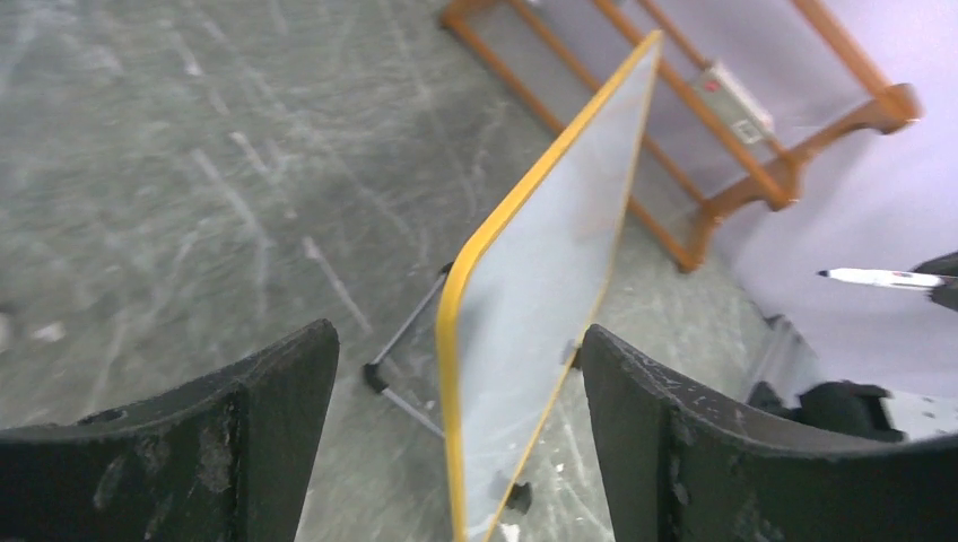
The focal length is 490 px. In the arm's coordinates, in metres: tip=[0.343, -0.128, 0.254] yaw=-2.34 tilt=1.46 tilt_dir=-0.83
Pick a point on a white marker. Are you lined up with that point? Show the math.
White marker: pixel (872, 277)
Spot straight below the gripper: (278, 462)
Error right in the image ~ 0.237 m
Error up in the image ~ 0.078 m
Image right, in the arm's axes = (cos(yaw), sin(yaw)) = (cos(-2.34), sin(-2.34)) = (-0.696, -0.718)
Image up, in the arm's axes = (-sin(yaw), cos(yaw)) = (0.718, -0.696)
Move = error right * image right + error up * image up = 0.237 * (-0.696, -0.718) + 0.078 * (0.718, -0.696) = (-0.109, -0.224) m
Target = tip + move = (0.343, -0.128) + (-0.109, -0.224) = (0.234, -0.352) m
Length of the move = sqrt((-0.109)**2 + (-0.224)**2) = 0.249 m
Lined up (within 0.02 m)? 0.249 >= 0.02, so no
